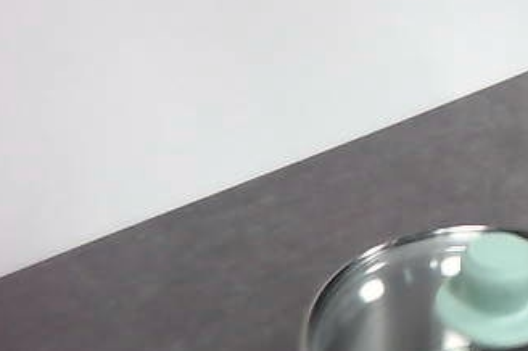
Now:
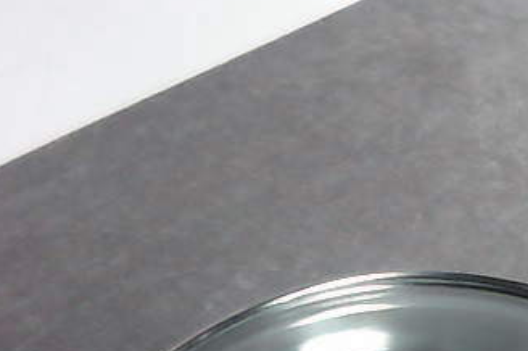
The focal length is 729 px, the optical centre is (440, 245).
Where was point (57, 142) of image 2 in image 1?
[252, 180]
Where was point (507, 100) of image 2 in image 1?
out of view
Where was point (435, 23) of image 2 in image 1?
[523, 113]
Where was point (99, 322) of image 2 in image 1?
[283, 290]
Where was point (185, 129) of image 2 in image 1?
[338, 177]
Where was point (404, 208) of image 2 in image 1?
hidden
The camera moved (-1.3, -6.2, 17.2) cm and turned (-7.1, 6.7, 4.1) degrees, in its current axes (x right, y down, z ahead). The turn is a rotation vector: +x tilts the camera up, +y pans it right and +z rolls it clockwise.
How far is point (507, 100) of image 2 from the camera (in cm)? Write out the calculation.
Match in image 1: out of view, so can't triangulate
Depth ≈ 54.6 cm
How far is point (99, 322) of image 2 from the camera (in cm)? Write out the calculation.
Match in image 1: (283, 290)
Lens distortion: small
Without the rotation = (283, 290) rotated by (7.1, -6.7, -4.1) degrees = (192, 214)
Shift in y = 214 - 322 = -108 px
Pixels from centre = 214 - 245 = -31 px
Depth = (focal length * move down - pixels from centre * move ahead) / shift = (729 * (-6.2) - (-31) * 17.2) / (-108) = (-4519.8 - (-533.2)) / (-108) = -3986.6 / (-108) = 36.9 cm
